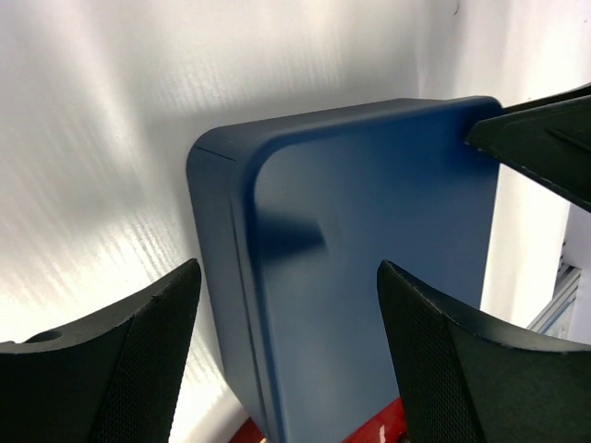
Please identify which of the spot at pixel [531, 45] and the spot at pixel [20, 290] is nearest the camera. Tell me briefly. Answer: the spot at pixel [20, 290]
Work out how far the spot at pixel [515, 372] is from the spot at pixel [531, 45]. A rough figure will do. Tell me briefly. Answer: Around 39 cm, point to point.
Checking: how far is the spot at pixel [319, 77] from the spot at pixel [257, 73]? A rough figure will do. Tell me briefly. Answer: Straight line: 4 cm.
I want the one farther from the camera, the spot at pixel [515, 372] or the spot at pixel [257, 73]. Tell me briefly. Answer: The spot at pixel [257, 73] is further away.
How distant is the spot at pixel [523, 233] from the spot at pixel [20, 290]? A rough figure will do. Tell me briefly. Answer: About 51 cm, straight-line.
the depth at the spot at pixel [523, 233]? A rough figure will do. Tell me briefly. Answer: It's roughly 46 cm from the lens.
